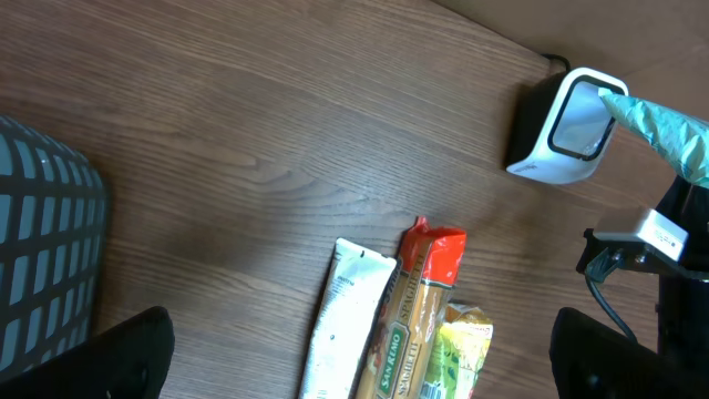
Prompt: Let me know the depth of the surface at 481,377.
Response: 45.3 centimeters.

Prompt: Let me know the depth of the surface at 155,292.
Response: 36.7 centimeters.

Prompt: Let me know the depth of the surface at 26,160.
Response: 21.2 centimeters.

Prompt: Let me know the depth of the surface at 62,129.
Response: 34.9 centimeters.

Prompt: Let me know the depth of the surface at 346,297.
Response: 37.3 centimeters.

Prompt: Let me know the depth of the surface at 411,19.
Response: 43.2 centimeters.

